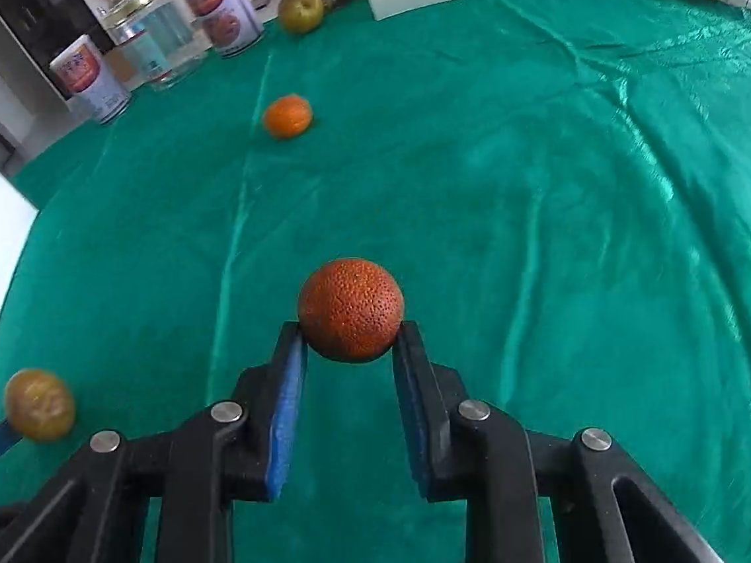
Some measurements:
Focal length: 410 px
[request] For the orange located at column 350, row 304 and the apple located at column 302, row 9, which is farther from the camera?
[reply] The apple.
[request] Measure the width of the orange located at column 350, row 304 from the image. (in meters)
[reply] 0.030 meters.
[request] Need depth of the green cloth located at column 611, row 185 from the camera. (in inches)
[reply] 6.4 inches.
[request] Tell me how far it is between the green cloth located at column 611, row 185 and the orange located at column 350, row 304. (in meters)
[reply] 0.142 meters.
